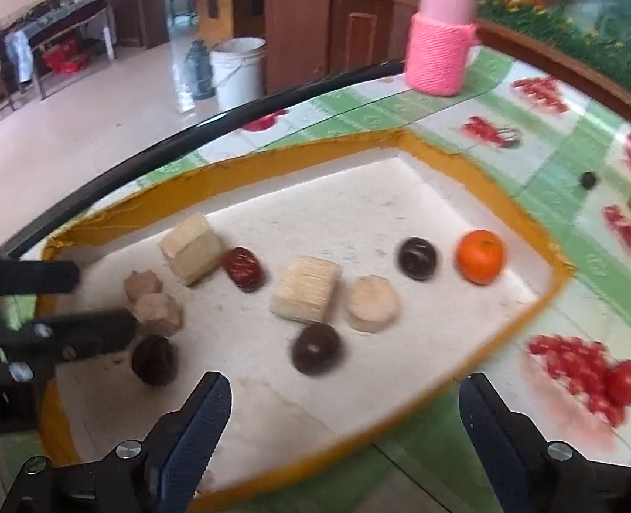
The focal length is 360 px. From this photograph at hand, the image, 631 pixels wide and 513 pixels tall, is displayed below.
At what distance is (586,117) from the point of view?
0.387 meters

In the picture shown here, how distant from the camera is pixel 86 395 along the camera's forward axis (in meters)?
0.164

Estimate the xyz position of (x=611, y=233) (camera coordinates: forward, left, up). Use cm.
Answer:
(26.4, -28.7, 2.8)

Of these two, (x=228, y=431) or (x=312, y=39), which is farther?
(x=312, y=39)

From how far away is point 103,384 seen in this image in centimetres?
16.9

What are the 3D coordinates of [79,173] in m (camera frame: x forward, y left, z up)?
(1.551, 1.231, 0.449)

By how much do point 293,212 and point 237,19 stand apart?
1.991 meters

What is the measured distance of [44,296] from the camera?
0.567ft

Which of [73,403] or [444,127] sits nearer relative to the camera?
[73,403]

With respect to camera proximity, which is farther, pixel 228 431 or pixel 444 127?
pixel 444 127

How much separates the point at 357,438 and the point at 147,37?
3895 millimetres

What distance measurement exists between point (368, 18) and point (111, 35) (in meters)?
2.914

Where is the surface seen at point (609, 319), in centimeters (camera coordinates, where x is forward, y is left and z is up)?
(20.3, -22.1, -4.4)

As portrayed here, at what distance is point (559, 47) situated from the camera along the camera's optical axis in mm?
824

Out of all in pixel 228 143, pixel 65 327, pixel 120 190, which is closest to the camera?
pixel 65 327

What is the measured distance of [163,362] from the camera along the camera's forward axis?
167mm

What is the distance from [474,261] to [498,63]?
1.467 feet

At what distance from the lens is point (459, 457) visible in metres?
0.152

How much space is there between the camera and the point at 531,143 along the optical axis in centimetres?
35.4

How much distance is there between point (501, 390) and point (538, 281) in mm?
81

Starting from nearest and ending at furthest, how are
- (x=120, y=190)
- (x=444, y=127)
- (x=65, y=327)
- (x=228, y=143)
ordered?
(x=65, y=327) → (x=120, y=190) → (x=228, y=143) → (x=444, y=127)

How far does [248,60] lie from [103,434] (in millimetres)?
1817

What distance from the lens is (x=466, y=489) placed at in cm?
14.0
